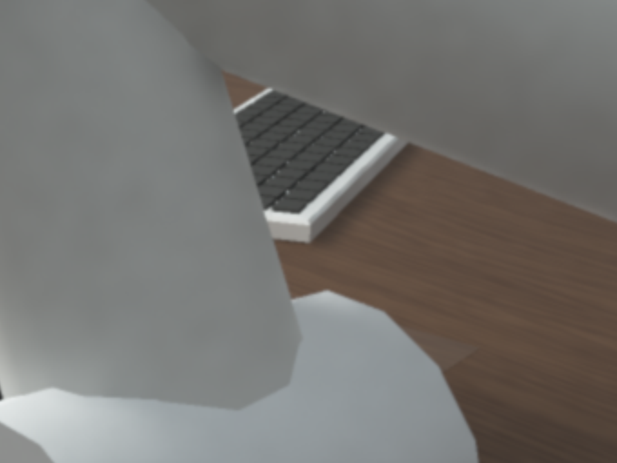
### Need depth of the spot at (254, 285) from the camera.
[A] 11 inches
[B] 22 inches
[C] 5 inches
[A] 11 inches

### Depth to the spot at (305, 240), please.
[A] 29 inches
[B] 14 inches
[A] 29 inches

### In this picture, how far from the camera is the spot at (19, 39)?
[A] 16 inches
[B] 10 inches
[B] 10 inches

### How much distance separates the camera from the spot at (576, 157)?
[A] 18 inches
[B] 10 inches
[B] 10 inches

